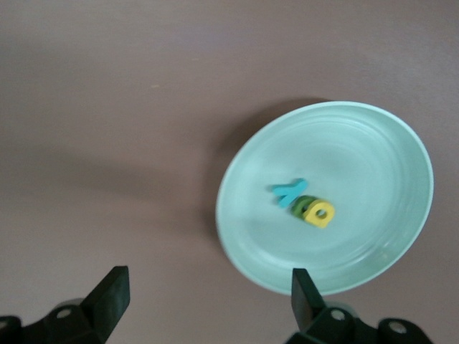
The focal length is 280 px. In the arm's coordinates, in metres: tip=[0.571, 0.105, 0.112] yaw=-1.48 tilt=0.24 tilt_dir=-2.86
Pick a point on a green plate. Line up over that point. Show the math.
Green plate: pixel (326, 196)
Going straight down, the gripper lands at: (213, 194)
Offset right in the image ~ 0.111 m
Offset up in the image ~ -0.004 m
Image right, in the arm's axes = (cos(yaw), sin(yaw)) = (cos(-1.48), sin(-1.48)) = (0.091, -0.996)
Image up, in the arm's axes = (-sin(yaw), cos(yaw)) = (0.996, 0.091)
Move = offset right * image right + offset up * image up = 0.111 * (0.091, -0.996) + (-0.004) * (0.996, 0.091) = (0.006, -0.111) m
Goal = tip + move = (0.571, 0.105) + (0.006, -0.111) = (0.577, -0.006) m
Length of the move = sqrt(0.006**2 + (-0.111)**2) = 0.111 m
Lined up already (within 0.02 m)? 0.111 >= 0.02, so no
